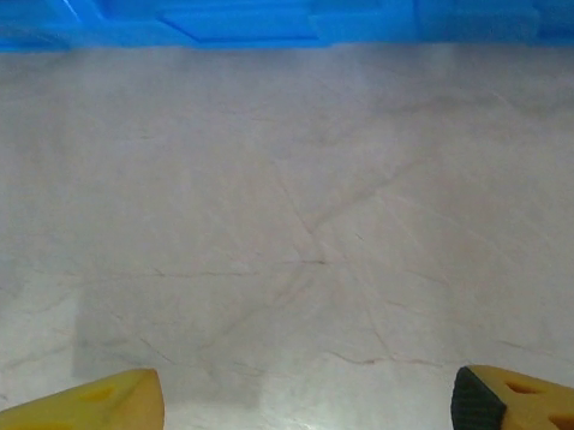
Which is the far one, point (x=524, y=276) or point (x=79, y=226)? point (x=79, y=226)
Report the depth value at point (x=234, y=404). (in m) 0.256
what's the gap in depth from point (x=530, y=419) to point (x=426, y=404)
(in m) 0.154
distance from camera to point (x=508, y=120), in m? 0.210
Point (x=531, y=160) is how far from the camera, in m? 0.206
What is the Euclidean distance between point (x=79, y=226) and point (x=530, y=419), in m? 0.280
